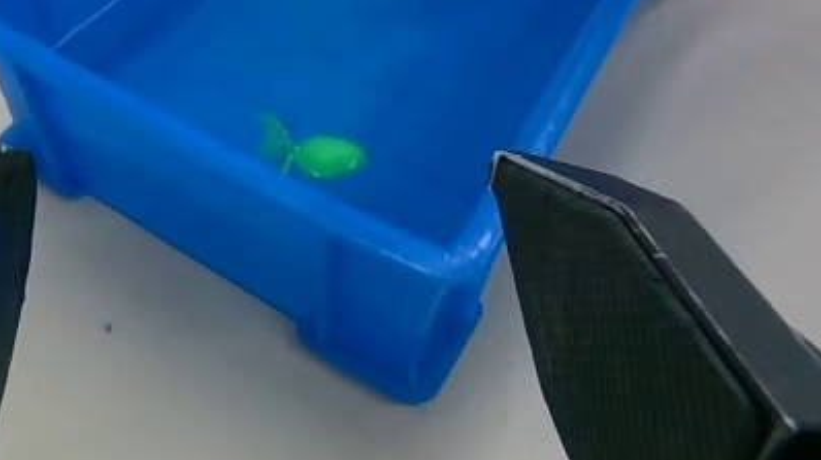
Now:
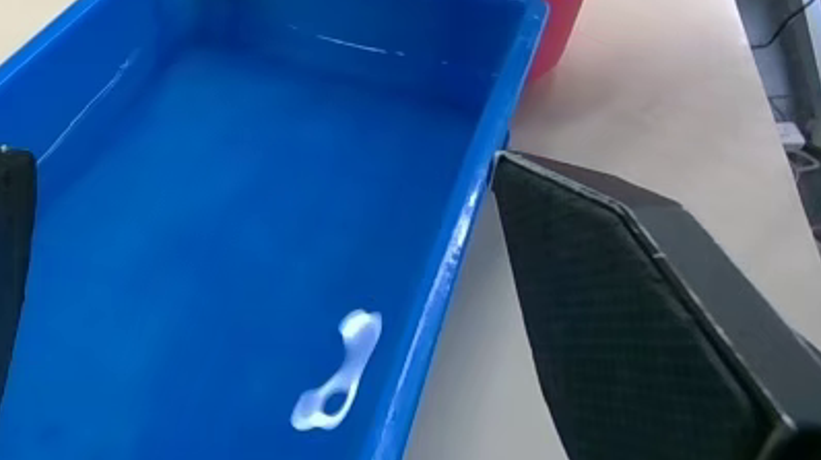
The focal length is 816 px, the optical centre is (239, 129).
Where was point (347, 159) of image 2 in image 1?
out of view
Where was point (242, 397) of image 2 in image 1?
[383, 146]
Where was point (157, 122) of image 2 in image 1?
out of view
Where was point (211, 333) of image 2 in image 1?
[359, 91]
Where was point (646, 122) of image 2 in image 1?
out of view
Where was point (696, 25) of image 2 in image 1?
out of view
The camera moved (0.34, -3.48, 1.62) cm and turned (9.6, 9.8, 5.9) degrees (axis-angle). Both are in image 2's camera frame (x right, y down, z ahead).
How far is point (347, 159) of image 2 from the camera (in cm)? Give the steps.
In image 1: out of view, so can't triangulate
Depth ≈ 34.6 cm
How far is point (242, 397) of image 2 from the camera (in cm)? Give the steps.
In image 1: (383, 146)
Lens distortion: small
Without the rotation = (383, 146) rotated by (-9.6, -9.8, -5.9) degrees = (251, 275)
Parallax in y = 275 − 397 = -122 px
Pixels from centre = 275 − 129 = 146 px
Depth = (focal length × move down − pixels from centre × move ahead) ÷ parallax = (816 × (-3.48) − 146 × 1.62) ÷ (-122) = (-2839.68 − 236.52) ÷ (-122) = -3076.2 ÷ (-122) = 25.2 cm
